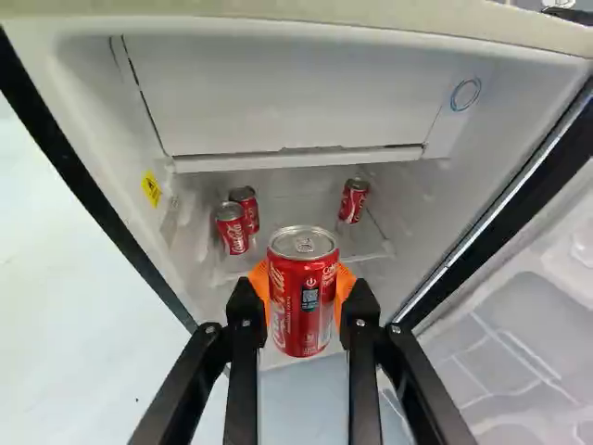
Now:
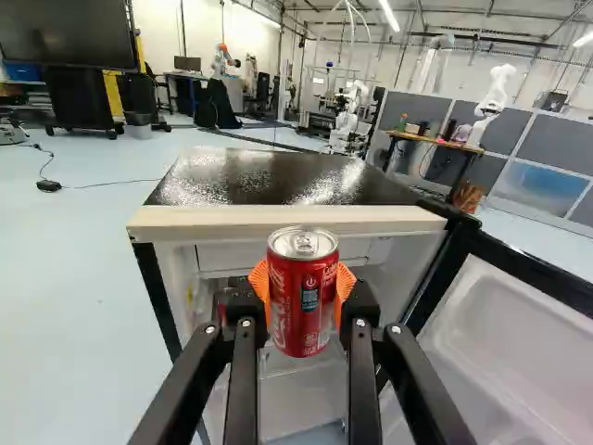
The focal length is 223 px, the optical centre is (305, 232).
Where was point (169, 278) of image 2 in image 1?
[77, 132]
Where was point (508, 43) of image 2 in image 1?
out of view
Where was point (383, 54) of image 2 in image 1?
out of view
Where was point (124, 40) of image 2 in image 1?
out of view
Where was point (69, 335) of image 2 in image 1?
[81, 267]
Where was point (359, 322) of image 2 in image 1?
on the gripper
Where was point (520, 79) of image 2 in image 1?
out of view
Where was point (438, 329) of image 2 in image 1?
[558, 237]
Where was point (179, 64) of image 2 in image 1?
out of view
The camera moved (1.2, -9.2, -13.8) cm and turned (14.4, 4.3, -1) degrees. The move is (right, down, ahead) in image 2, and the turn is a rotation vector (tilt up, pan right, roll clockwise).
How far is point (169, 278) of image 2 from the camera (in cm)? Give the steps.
In image 1: (77, 132)
Lens distortion: too large to triangulate
Depth by eye ≈ 28.4 cm
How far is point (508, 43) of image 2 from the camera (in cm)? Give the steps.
In image 1: out of view, so can't triangulate
Depth by eye ≈ 548.4 cm
